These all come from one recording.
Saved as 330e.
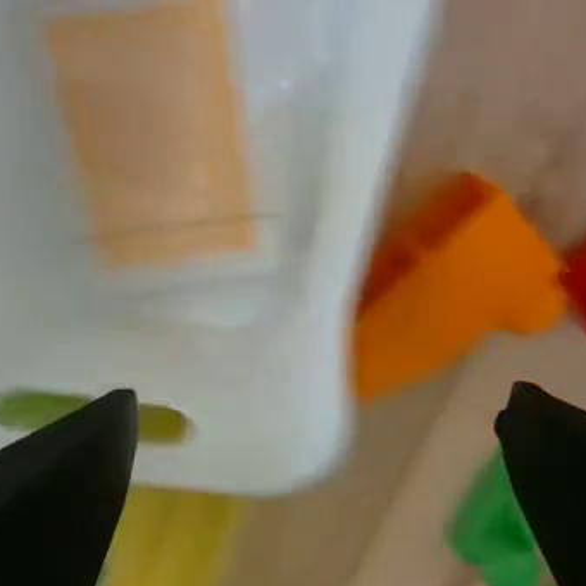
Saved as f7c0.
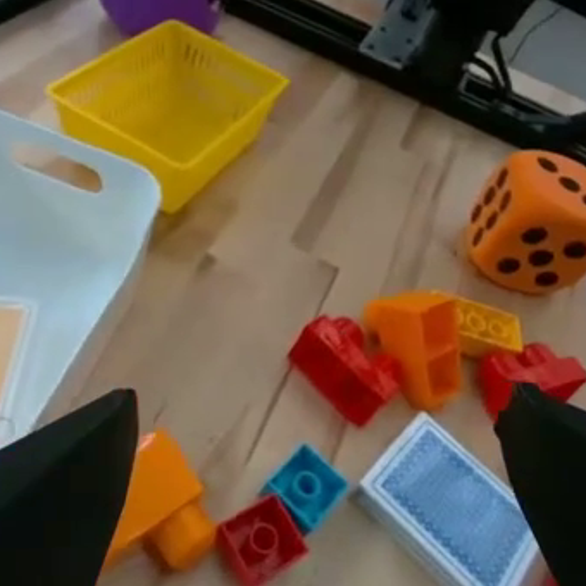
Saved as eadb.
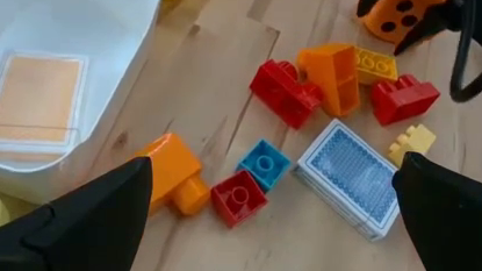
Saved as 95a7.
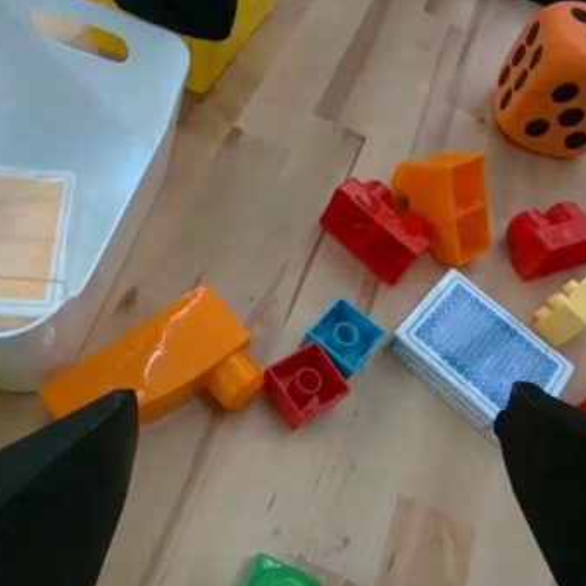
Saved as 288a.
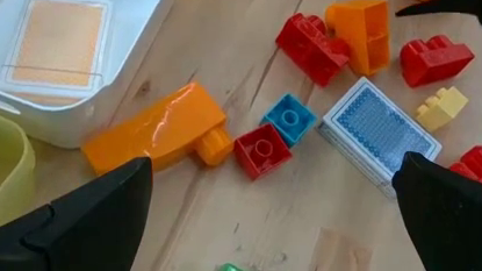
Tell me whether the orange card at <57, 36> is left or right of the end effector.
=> Confirmed: left.
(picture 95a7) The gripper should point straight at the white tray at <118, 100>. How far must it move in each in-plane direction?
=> 10.0cm left and 6.0cm up, then it's aligned.
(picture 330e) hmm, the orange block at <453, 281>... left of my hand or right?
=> I'm going with right.
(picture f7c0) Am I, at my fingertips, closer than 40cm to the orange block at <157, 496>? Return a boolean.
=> True
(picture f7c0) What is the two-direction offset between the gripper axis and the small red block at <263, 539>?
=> 1.3cm left and 13.7cm down.
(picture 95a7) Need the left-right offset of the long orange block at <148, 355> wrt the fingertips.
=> It's 6.7cm left.
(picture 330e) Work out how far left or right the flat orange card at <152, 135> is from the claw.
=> 4.5cm left, roughly.
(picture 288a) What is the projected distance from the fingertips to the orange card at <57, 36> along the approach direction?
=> It's 18.6cm.
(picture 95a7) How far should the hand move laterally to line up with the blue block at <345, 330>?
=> Roughly 3.0cm right for the blue block at <345, 330>.
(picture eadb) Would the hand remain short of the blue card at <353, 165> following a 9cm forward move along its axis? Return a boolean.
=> True
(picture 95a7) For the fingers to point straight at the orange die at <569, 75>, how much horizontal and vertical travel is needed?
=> Move the gripper 19.3cm right and 7.9cm up.
